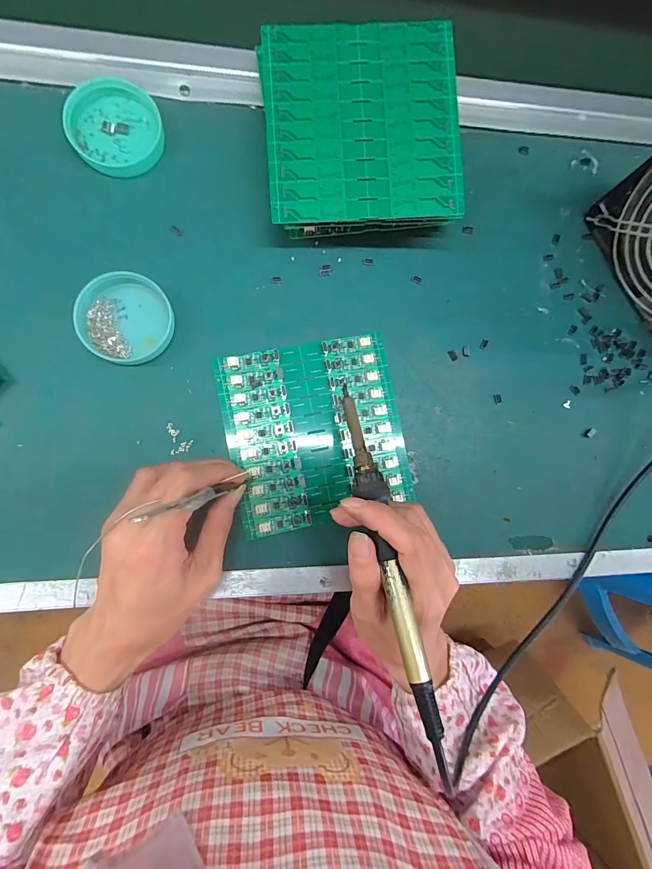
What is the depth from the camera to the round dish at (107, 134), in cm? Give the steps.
Edge pixels: (62, 128), (163, 128)
Actual size across the line of sight ~ 7.6 cm
Size in pixels = 163 - 62 = 101 px
Focal length ~ 370 px
Depth = focal length * actual size / size in pixels = 370 * 7.6 / 101 = 27.8 cm
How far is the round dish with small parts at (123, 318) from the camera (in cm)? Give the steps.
Edge pixels: (72, 318), (175, 318)
Actual size across the line of sight ~ 7.5 cm
Size in pixels = 175 - 72 = 103 px
Depth = focal length * actual size / size in pixels = 370 * 7.5 / 103 = 26.9 cm
